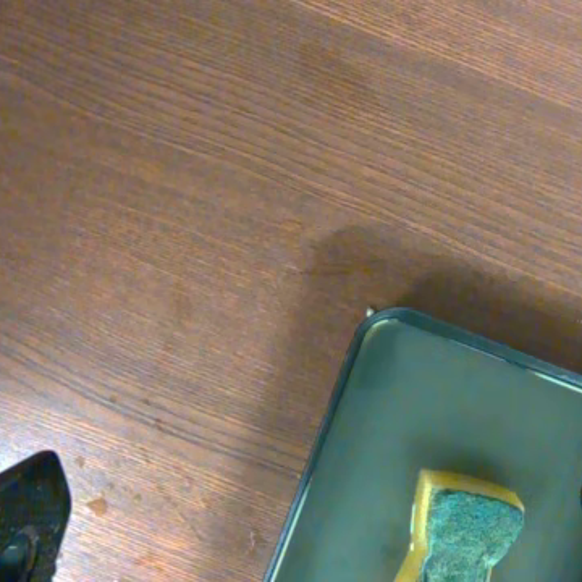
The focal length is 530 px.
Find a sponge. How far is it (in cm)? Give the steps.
Position in the image: (466, 511)
Edge pixels: (411, 524), (509, 545)
Size in the image = √((509 - 411)² + (545 - 524)²) = 100 px
Actual size ≈ 5.3 cm
Depth = focal length × actual size / size in the image = 530 × 5.3 / 100 = 28.1 cm
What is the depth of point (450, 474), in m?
0.306
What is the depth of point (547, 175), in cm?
31.5
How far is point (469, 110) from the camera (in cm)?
31.6
